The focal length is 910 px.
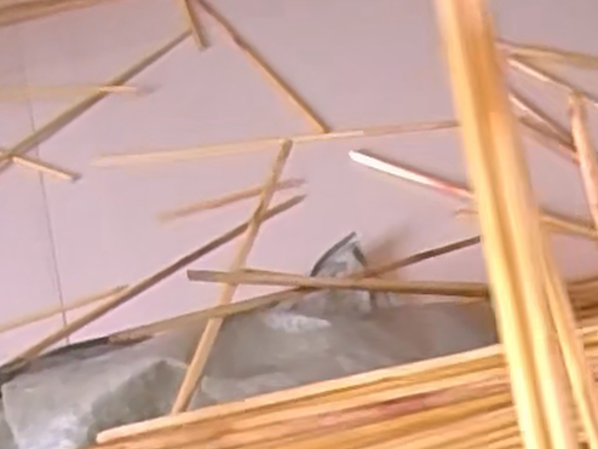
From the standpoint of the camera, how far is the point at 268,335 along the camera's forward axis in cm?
72.0

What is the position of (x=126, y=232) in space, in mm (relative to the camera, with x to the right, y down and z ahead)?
(-202, 10, 1081)

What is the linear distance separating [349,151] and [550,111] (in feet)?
0.876

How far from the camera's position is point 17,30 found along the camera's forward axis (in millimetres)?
1320

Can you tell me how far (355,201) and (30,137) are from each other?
1.440 feet

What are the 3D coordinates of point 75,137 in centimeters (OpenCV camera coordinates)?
(-28.6, -11.2, 118.4)

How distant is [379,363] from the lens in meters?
0.647

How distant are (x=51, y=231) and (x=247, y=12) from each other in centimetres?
44.8

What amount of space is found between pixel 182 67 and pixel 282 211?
1.051 feet

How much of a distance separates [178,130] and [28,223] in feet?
0.720

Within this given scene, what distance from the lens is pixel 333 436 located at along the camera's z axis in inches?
23.54

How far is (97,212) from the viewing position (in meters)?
1.102

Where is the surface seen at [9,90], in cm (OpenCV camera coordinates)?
(-39.1, -18.2, 125.0)

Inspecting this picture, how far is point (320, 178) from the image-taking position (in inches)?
43.34

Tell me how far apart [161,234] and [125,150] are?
14.7 centimetres

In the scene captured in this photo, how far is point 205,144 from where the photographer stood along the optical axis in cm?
115.7

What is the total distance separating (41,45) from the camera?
1302 millimetres

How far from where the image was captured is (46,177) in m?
1.142
